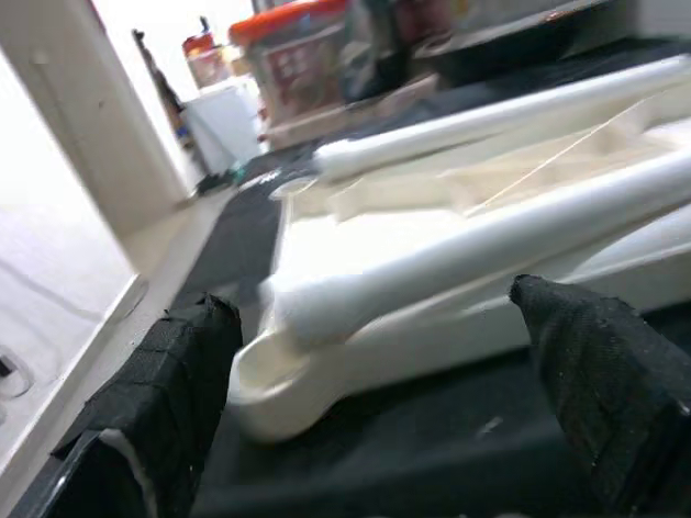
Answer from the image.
the surface at x=679, y=387 depth (centimetres):
6
further back: the surface at x=221, y=321 or the surface at x=126, y=385:
surface at x=221, y=321
the surface at x=371, y=18 to the surface at x=194, y=331 depth separation (centimetres):
103
measured depth of the surface at x=460, y=308 (centimetres):
21
the surface at x=639, y=426 depth estimate (centimetres):
7
the surface at x=371, y=18 / the surface at x=126, y=385 distance (centimetres):
122
